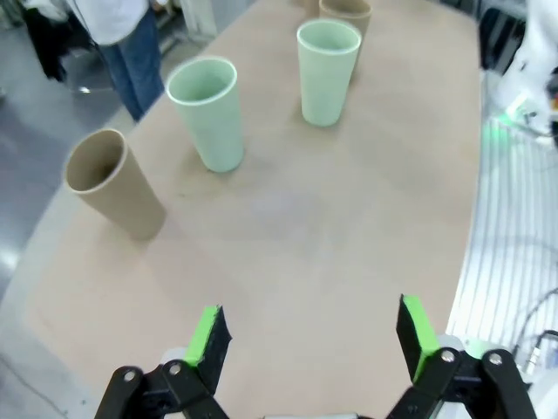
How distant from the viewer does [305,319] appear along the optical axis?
1.257 feet

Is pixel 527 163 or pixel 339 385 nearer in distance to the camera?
pixel 339 385

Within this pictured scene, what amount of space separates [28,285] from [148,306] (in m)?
1.506

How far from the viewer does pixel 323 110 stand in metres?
0.478

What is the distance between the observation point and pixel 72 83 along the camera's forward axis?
198.0 cm

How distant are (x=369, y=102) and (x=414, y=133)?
0.334 feet

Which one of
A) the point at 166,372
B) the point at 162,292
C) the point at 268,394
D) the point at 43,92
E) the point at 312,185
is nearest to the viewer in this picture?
the point at 166,372

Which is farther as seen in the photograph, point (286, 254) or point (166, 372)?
point (286, 254)

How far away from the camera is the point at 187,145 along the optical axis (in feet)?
1.667

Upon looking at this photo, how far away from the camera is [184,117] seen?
1.192 ft

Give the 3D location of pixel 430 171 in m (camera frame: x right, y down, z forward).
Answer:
(0.247, -0.071, 0.475)

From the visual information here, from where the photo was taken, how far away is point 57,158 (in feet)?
5.427

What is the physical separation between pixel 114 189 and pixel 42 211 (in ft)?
5.536

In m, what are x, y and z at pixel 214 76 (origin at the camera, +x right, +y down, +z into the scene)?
(-0.087, -0.184, 0.388)

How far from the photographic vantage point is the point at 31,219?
146.7cm

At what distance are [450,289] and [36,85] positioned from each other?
3173 millimetres

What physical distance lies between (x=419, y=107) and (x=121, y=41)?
1080mm

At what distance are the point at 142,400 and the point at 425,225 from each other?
44.0 cm

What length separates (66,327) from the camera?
0.376 meters

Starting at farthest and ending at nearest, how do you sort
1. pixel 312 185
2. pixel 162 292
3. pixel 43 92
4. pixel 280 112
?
pixel 43 92, pixel 280 112, pixel 312 185, pixel 162 292

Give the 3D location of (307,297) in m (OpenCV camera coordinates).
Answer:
(0.036, 0.106, 0.396)

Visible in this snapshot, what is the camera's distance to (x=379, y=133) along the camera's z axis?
1.670 feet

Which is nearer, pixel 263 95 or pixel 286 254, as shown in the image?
pixel 286 254
